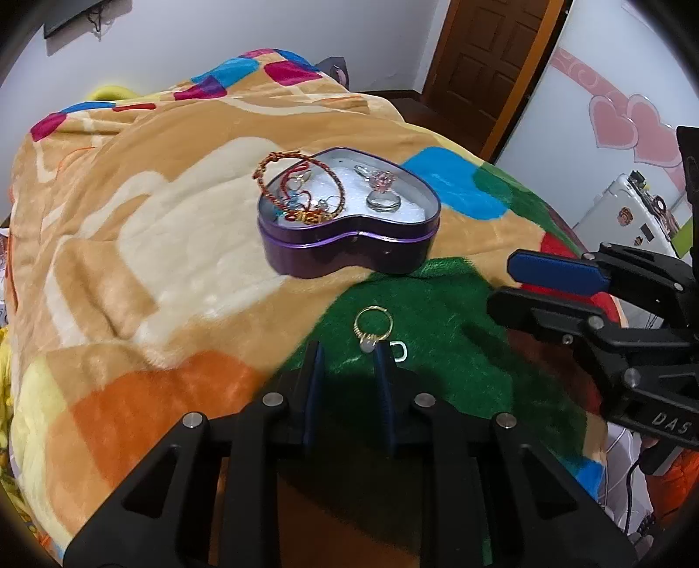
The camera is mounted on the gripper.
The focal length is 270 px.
Please report the distance between the lens and the surface at (201, 372). Use cm.
~10.7 cm
Please report the distance between the lens and the surface at (397, 163). Use cm.
~21.9 cm
Please report the distance between the lens and the surface at (204, 421). Use cm.
~6.3 cm
Please report the distance between the lens and the surface at (498, 203). Use cm.
~20.4 cm
Please report the distance between the lens and the surface at (384, 461). Use cm.
~9.5 cm
Please report the distance between the lens and the surface at (275, 228). Use cm.
~12.2 cm
Please tell me the depth of the surface at (492, 112) as seen from the camera. Use cm.
~131.4 cm
Tell me the distance between the surface at (498, 203) and the surface at (204, 421). Use cm.
~25.0 cm
